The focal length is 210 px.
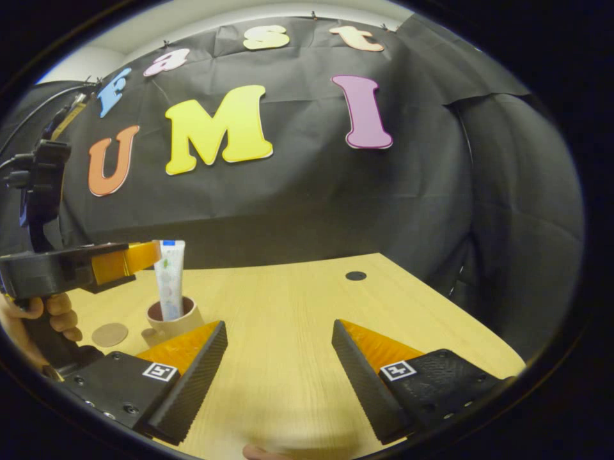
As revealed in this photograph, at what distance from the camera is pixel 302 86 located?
492 mm

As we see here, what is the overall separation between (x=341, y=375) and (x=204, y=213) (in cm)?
55.6

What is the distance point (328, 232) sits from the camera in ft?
1.96

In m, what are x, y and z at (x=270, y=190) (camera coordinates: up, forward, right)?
(0.125, 0.544, -0.099)

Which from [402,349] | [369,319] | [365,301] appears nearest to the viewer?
[402,349]

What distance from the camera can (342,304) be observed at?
15.05 inches

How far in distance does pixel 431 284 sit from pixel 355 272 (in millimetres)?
400

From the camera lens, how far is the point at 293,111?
0.51 metres

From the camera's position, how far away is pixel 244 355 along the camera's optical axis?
245mm

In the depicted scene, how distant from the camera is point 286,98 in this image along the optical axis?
49.8cm

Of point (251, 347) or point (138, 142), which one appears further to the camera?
point (138, 142)

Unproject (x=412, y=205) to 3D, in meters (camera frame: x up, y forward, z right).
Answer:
(0.089, 0.585, 0.340)

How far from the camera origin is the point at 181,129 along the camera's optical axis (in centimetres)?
48.8

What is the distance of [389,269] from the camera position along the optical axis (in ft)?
1.69

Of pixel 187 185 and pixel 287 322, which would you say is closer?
pixel 287 322

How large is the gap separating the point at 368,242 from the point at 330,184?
23.6cm

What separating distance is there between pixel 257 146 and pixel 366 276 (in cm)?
49.5

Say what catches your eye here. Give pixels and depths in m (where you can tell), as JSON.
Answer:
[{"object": "tube", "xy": [169, 278], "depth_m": 0.201}, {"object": "round coaster", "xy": [109, 334]}, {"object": "cup", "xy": [176, 325], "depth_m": 0.185}, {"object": "bare desktop", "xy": [289, 299], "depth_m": 0.412}]
